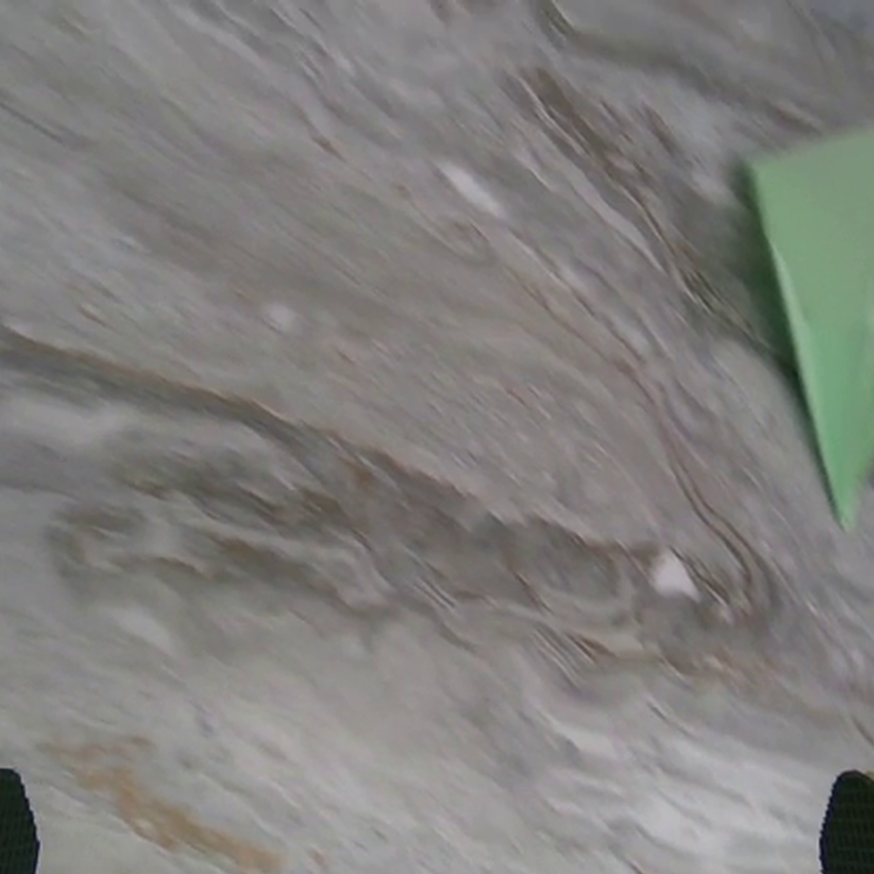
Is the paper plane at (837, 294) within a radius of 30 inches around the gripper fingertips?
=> Yes.
